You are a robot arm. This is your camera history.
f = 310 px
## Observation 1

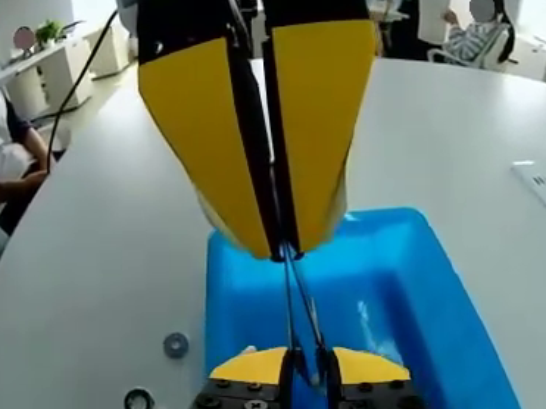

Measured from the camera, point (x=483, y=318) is 0.16 metres away.
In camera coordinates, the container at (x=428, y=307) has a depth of 0.15 metres.
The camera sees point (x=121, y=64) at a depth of 3.47 metres.
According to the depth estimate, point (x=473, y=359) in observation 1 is 0.11 metres from the camera.
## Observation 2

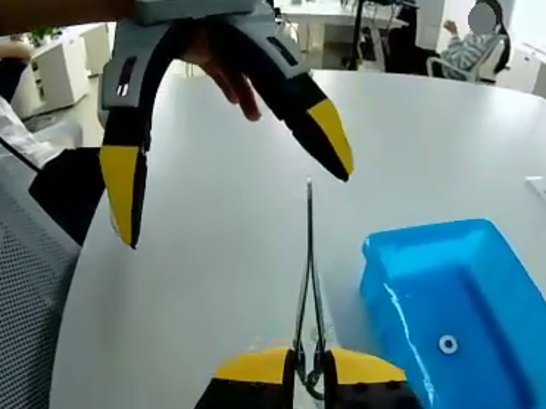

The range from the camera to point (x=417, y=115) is 0.49 metres.
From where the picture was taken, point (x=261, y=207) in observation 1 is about 0.06 metres away.
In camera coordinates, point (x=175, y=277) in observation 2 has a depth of 0.25 metres.
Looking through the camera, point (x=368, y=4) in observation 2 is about 1.69 metres away.
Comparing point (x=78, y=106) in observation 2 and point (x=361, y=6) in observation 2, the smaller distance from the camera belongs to point (x=361, y=6) in observation 2.
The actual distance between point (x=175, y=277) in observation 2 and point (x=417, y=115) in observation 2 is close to 0.46 metres.
